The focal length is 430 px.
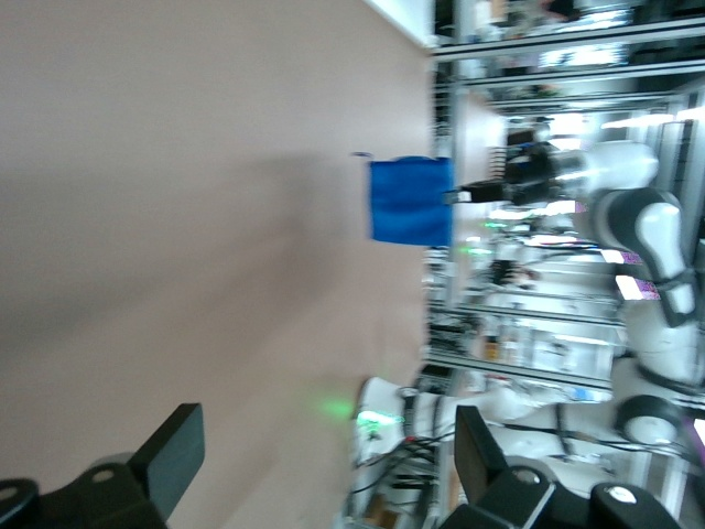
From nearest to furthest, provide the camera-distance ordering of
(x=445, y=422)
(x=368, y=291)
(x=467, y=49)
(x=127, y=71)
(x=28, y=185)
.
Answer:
(x=28, y=185), (x=127, y=71), (x=368, y=291), (x=445, y=422), (x=467, y=49)

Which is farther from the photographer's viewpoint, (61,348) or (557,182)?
(557,182)

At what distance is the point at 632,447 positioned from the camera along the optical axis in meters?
0.79

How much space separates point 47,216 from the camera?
14.50 inches

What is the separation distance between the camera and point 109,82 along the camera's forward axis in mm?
410

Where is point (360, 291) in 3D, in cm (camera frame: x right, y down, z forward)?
(1.2, 5.5, 105.6)

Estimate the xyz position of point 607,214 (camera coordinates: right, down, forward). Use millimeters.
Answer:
(364, -79, 613)

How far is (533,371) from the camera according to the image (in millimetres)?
1758

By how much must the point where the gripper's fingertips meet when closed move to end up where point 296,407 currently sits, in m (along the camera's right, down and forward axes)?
(-0.101, 0.197, 0.638)

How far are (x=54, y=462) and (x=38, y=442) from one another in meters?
0.03

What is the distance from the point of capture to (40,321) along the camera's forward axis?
0.37 metres

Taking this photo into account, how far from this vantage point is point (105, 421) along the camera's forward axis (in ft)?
1.43

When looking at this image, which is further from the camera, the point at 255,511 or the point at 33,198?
the point at 255,511

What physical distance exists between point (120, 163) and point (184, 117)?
0.11 meters

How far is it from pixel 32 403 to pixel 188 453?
0.33 metres

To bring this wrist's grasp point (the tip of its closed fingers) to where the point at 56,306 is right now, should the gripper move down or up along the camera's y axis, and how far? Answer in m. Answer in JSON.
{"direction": "up", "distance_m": 0.028}

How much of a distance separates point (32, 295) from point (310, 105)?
0.55 metres

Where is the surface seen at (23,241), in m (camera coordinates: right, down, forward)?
(-0.277, -0.023, 0.352)

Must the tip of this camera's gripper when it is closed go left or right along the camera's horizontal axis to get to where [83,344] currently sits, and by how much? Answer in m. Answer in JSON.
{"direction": "left", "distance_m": 0.252}

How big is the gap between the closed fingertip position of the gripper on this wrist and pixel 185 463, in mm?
53

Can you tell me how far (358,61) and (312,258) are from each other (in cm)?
46.7

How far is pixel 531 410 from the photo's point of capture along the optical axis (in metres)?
0.99

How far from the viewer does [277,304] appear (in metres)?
0.71

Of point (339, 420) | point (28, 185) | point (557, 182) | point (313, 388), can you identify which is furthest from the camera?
point (339, 420)

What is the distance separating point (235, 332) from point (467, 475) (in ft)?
1.74

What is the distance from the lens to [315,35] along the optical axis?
0.76 metres

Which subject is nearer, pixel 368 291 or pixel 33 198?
pixel 33 198
